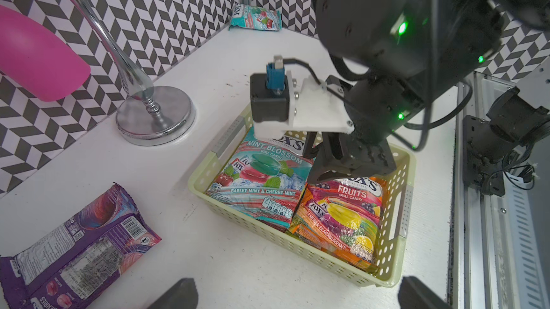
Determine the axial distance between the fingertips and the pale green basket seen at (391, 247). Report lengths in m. 0.135 m
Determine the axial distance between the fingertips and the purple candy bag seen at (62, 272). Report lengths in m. 0.129 m
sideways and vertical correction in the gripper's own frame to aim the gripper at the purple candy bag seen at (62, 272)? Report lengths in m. Left: 0.299 m and down: 0.165 m
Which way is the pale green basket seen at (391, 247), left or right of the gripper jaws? Right
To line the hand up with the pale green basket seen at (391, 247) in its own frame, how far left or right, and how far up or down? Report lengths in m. Right: 0.134 m and down: 0.129 m
